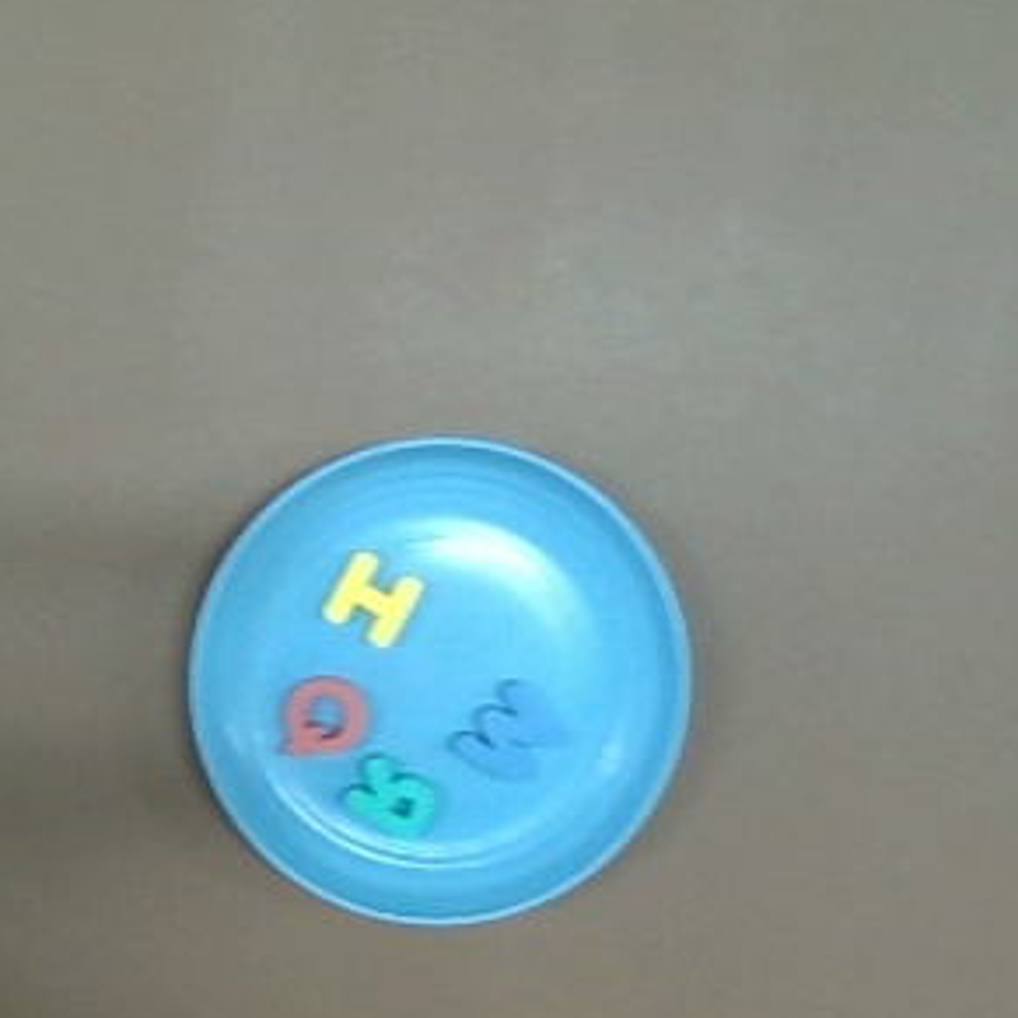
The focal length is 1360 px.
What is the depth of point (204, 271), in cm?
52.5
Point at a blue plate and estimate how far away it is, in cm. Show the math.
Location: (439, 676)
Opposite edges: (190, 680), (687, 680)
Span in pixels = 687 - 190 = 497 px
Real span ≈ 19.7 cm
Depth = focal length × real span / span in pixels = 1360 × 19.7 / 497 = 53.9 cm
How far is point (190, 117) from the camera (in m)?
0.515
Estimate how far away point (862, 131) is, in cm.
53.4
